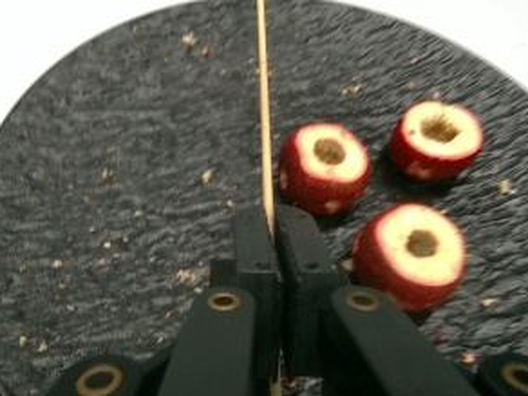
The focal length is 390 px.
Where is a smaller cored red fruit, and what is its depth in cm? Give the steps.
Location: (324, 163)
Opposite edges: (324, 123), (324, 214)
Size in pixels = 214 − 123 = 91 px
True size ≈ 3.0 cm
Depth = focal length × true size ÷ size in pixels = 390 × 3.0 ÷ 91 = 12.9 cm
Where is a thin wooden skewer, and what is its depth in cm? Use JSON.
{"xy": [275, 387], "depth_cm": 8.8}
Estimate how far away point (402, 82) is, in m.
0.168
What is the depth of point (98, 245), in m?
0.120
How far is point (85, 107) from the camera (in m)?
0.143
